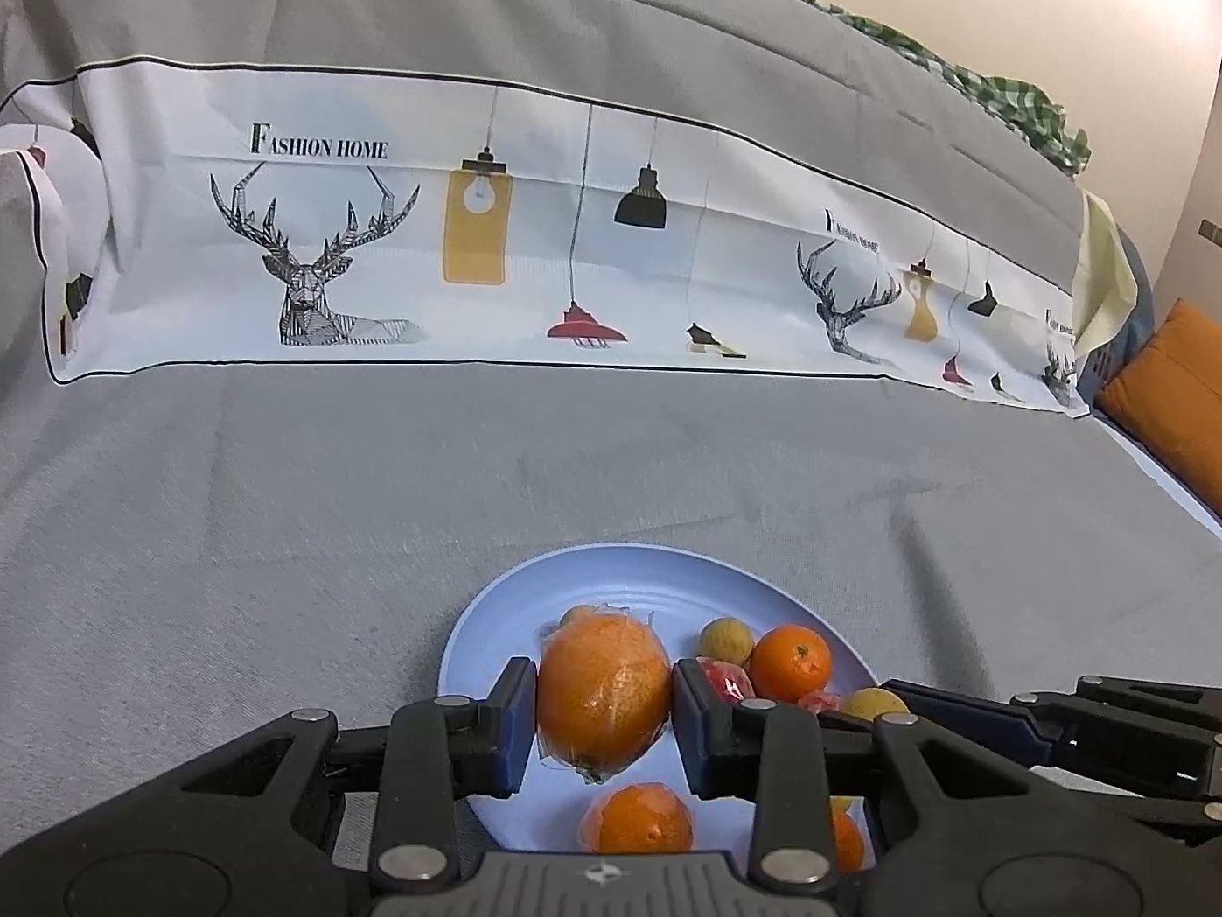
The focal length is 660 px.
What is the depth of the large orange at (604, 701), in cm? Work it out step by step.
True size ≈ 3.9 cm
Opposite edges: (604, 613), (604, 779)
Size in pixels = 779 - 613 = 166 px
Distance = focal length × true size / size in pixels = 660 × 3.9 / 166 = 15.5 cm
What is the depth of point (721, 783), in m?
0.100
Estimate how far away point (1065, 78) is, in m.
0.847
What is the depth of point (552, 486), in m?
0.390
